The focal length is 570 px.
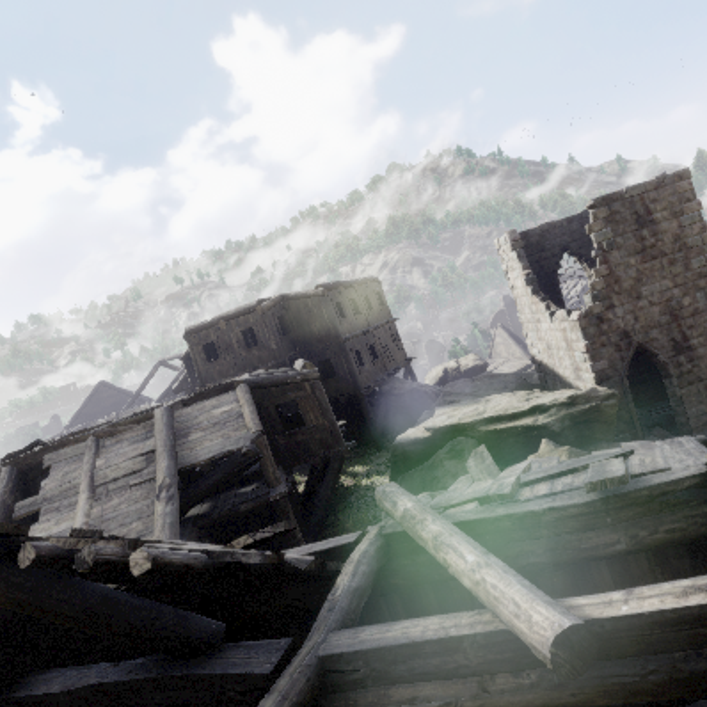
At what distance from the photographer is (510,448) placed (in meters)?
19.7

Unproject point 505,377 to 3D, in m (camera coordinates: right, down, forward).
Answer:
(7.26, 1.14, 26.66)

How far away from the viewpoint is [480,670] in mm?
5135

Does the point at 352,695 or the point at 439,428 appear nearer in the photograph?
the point at 352,695

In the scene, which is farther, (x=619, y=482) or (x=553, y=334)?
(x=553, y=334)

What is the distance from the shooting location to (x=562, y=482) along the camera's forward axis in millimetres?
7879

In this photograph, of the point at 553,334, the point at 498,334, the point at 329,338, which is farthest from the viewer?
the point at 498,334

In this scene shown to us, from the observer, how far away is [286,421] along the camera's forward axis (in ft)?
75.1

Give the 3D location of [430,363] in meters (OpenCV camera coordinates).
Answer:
(10.98, 1.38, 79.34)

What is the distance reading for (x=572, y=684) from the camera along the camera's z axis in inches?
189

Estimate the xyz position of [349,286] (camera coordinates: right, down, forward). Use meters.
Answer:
(-0.19, -3.74, 31.96)

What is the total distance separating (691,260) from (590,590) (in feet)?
59.1

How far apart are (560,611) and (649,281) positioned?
1954 centimetres

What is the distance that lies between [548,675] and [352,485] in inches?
726

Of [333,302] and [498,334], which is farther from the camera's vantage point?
[498,334]

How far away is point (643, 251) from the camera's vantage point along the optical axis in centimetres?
2078

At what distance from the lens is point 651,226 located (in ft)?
68.1

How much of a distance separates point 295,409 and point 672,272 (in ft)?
60.5

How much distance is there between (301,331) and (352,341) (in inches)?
108

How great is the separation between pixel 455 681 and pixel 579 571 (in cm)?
287

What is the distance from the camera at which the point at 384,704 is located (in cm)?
541

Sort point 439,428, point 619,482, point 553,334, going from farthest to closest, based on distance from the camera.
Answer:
point 553,334, point 439,428, point 619,482

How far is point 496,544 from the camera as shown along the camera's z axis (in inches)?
294
